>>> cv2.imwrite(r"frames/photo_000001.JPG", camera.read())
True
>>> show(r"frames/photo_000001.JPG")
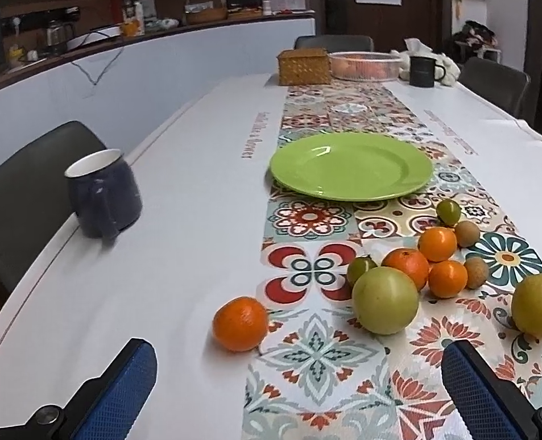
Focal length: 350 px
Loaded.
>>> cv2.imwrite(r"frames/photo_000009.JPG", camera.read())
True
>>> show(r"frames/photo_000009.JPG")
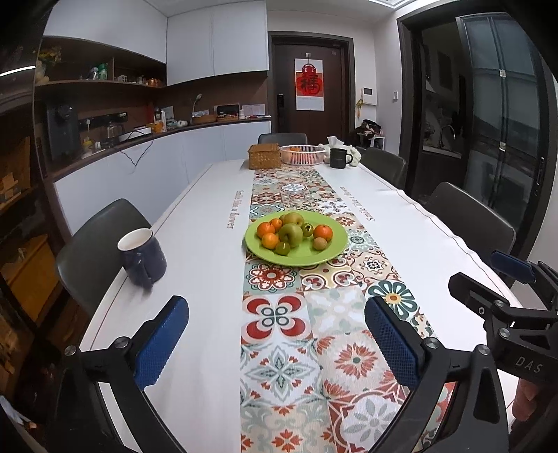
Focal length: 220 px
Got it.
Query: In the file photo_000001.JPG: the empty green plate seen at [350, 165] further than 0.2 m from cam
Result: Yes.
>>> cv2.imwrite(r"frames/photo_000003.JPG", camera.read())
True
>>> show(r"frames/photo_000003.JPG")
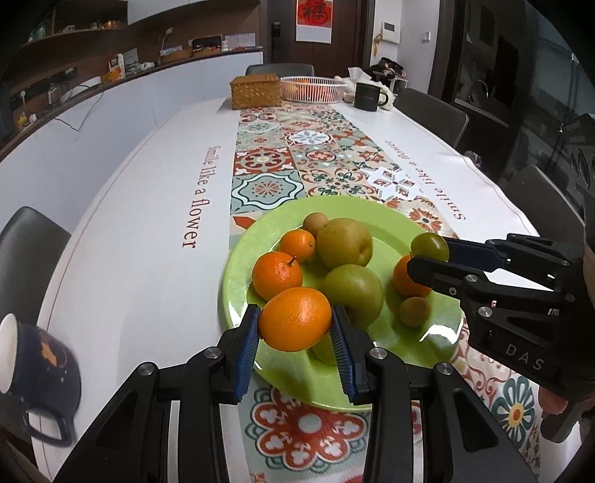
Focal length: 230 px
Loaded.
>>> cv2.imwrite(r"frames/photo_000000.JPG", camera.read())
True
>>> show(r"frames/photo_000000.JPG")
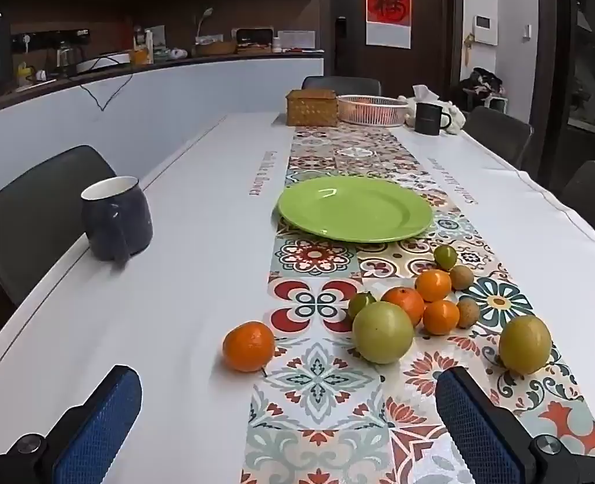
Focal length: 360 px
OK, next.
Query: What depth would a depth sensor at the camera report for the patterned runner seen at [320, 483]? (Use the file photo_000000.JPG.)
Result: Its depth is about 0.186 m.
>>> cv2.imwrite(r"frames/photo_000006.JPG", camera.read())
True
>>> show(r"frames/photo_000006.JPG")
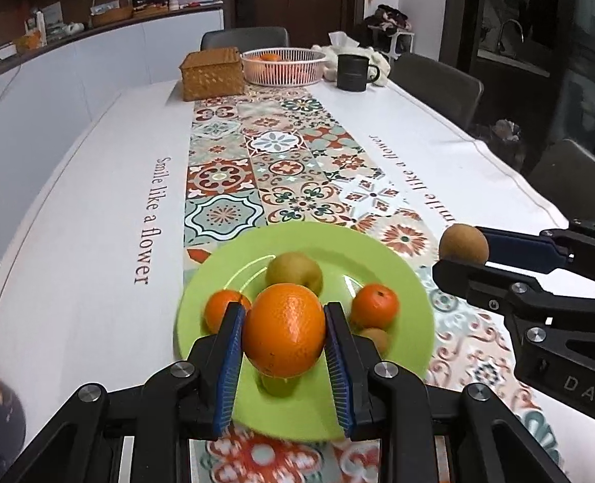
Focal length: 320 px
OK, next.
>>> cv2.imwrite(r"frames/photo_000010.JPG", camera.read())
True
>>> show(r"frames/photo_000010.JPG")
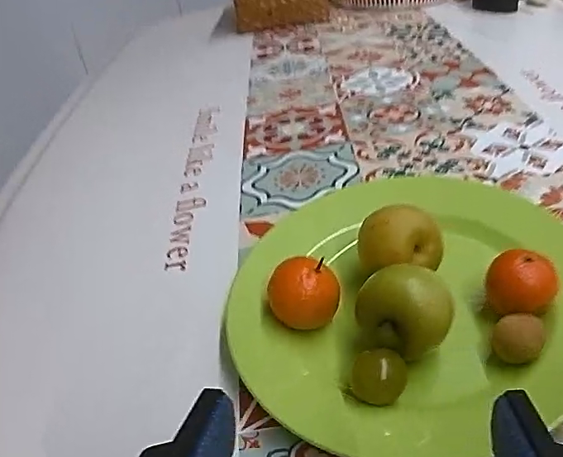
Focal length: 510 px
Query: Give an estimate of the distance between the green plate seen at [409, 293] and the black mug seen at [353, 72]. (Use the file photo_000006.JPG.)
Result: That's roughly 0.676 m.
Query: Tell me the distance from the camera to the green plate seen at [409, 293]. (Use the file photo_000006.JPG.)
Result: Estimated at 0.275 m.
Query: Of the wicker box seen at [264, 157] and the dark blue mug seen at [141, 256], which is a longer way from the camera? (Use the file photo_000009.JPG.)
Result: The wicker box, I'd say.
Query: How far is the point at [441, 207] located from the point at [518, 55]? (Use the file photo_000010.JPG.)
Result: Roughly 0.394 m.
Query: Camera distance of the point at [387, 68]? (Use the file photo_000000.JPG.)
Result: About 2.353 m from the camera.
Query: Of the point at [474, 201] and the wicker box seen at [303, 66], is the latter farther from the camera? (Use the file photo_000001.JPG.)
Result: Yes.
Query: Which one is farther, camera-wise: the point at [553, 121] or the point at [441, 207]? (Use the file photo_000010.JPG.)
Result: The point at [553, 121] is the more distant one.
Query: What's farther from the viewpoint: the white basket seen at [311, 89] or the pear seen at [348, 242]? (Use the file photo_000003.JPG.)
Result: That's the white basket.
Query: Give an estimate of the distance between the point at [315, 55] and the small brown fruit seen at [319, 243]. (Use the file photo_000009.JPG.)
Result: Approximately 2.583 m.
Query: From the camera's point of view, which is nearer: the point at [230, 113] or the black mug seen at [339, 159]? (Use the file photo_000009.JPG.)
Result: The black mug seen at [339, 159] is closer.
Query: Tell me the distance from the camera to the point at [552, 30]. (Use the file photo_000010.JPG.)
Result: It's about 0.678 m away.
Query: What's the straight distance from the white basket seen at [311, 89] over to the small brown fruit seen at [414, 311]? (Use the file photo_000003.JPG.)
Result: Best guess: 0.739 m.
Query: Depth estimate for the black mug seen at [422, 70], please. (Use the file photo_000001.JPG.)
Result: 0.939 m, roughly.
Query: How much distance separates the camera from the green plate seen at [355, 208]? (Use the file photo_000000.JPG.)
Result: Estimated at 0.525 m.
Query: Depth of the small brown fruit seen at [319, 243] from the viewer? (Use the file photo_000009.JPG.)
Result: It's about 0.420 m away.
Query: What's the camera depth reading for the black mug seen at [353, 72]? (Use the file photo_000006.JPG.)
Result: It's 0.736 m away.
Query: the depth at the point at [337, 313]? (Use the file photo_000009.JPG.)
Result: It's about 0.302 m away.
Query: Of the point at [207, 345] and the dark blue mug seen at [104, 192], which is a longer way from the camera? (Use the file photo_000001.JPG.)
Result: The dark blue mug seen at [104, 192] is further.
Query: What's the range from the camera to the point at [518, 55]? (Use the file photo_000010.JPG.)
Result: Close to 0.595 m.
